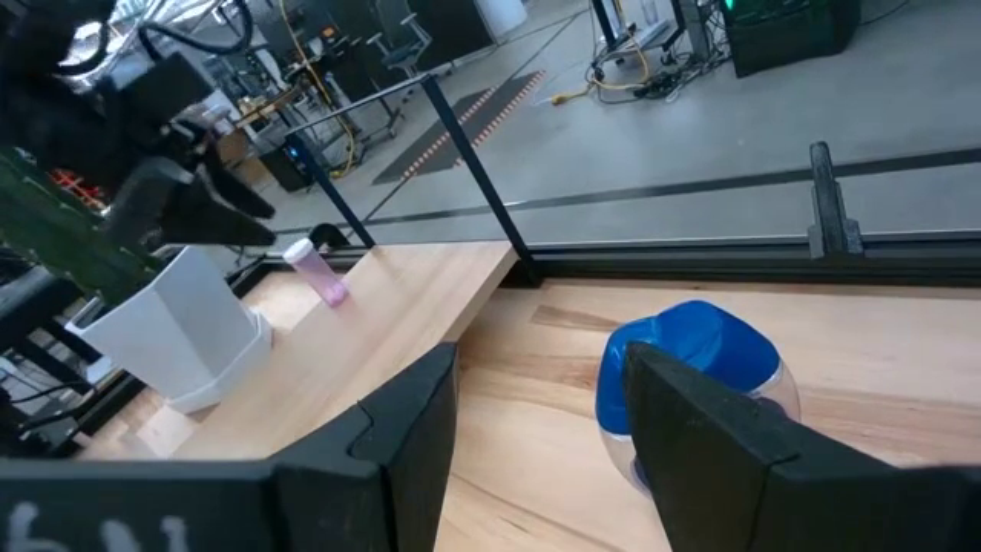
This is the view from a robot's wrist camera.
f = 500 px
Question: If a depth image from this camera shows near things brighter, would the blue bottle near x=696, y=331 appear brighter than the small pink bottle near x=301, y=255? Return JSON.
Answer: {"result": "yes"}

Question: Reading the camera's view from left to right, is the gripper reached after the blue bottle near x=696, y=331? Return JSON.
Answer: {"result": "no"}

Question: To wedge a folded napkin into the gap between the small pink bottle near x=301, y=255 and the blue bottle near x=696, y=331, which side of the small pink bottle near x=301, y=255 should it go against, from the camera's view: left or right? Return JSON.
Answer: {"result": "right"}

